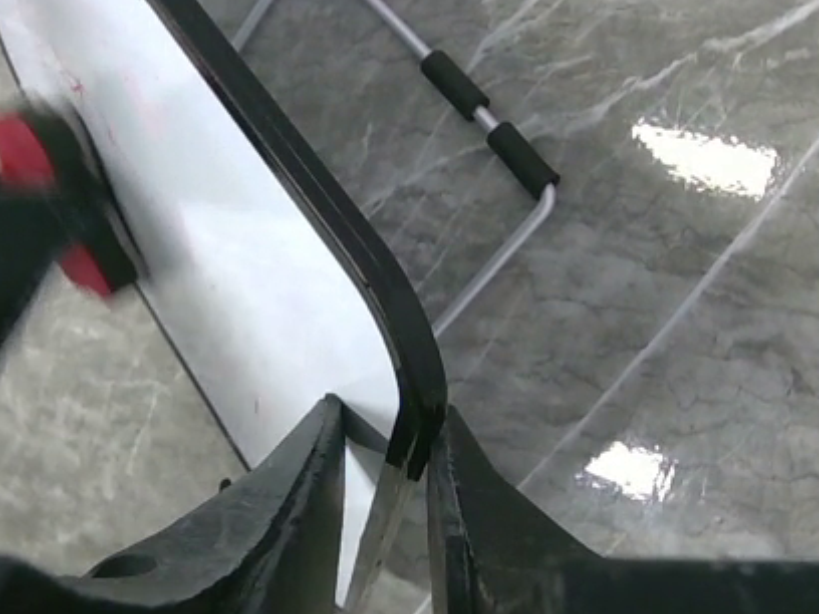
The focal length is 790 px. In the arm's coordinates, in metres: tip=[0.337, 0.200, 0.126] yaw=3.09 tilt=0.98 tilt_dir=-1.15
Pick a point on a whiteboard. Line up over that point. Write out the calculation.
Whiteboard: at (75, 29)
Going straight down, the gripper lands at: (612, 366)
Offset right in the image: about -0.081 m
Offset up in the image: about 0.084 m
Image right, in the arm's axes = (cos(yaw), sin(yaw)) = (cos(3.09), sin(3.09)) = (-0.999, 0.052)
Image up, in the arm's axes = (-sin(yaw), cos(yaw)) = (-0.052, -0.999)
Move = offset right * image right + offset up * image up = -0.081 * (-0.999, 0.052) + 0.084 * (-0.052, -0.999) = (0.077, -0.088) m
New position = tip + move = (0.337, 0.200) + (0.077, -0.088) = (0.414, 0.112) m
Distance to move = sqrt(0.077^2 + (-0.088)^2) = 0.117 m
Lined up already (within 0.02 m)? 0.117 >= 0.02, so no
